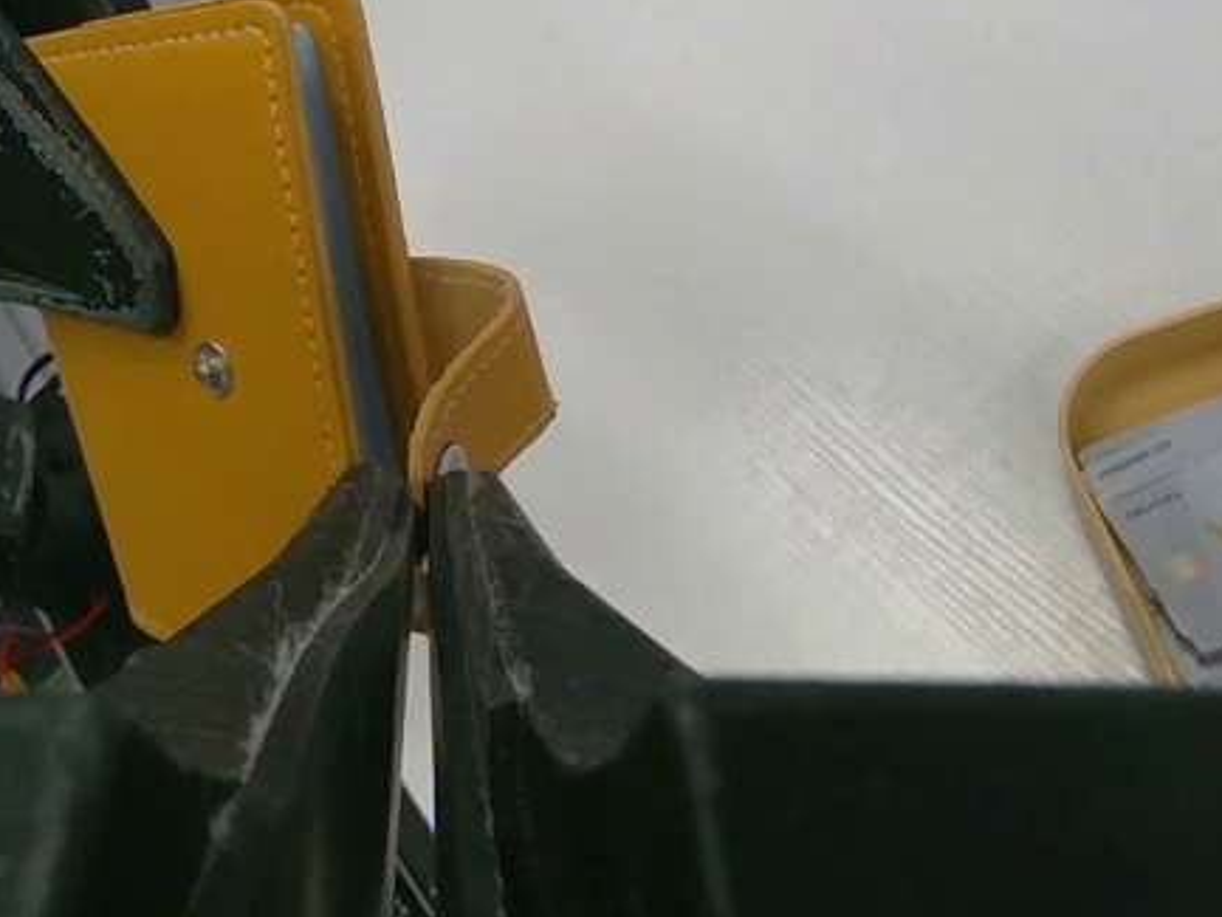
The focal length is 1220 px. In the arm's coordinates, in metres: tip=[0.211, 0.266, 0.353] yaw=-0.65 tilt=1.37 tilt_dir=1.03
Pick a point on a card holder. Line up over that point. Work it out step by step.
Card holder: at (345, 356)
Where the gripper would land: (418, 479)
Gap right in the image: about -0.013 m
Gap up in the image: about 0.020 m
Image right, in the arm's axes = (cos(yaw), sin(yaw)) = (cos(-0.65), sin(-0.65)) = (0.796, -0.605)
Image up, in the arm's axes = (-sin(yaw), cos(yaw)) = (0.605, 0.796)
Move = gap right * image right + gap up * image up = -0.013 * (0.796, -0.605) + 0.020 * (0.605, 0.796) = (0.002, 0.024) m
New position = tip + move = (0.211, 0.266) + (0.002, 0.024) = (0.213, 0.290) m
Distance to move = sqrt(0.002^2 + 0.024^2) = 0.024 m
Lined up before the move (within 0.02 m)? 0.024 >= 0.02, so no
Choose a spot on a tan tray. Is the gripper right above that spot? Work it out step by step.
Tan tray: at (1192, 356)
Where the gripper would land: (418, 479)
Gap right in the image: about 0.123 m
Gap up in the image: about 0.129 m
Image right, in the arm's axes = (cos(yaw), sin(yaw)) = (cos(-0.65), sin(-0.65)) = (0.796, -0.605)
Image up, in the arm's axes = (-sin(yaw), cos(yaw)) = (0.605, 0.796)
Move = gap right * image right + gap up * image up = 0.123 * (0.796, -0.605) + 0.129 * (0.605, 0.796) = (0.176, 0.028) m
New position = tip + move = (0.211, 0.266) + (0.176, 0.028) = (0.387, 0.294) m
Distance to move = sqrt(0.176^2 + 0.028^2) = 0.178 m
Lined up (within 0.02 m)? 0.178 >= 0.02, so no
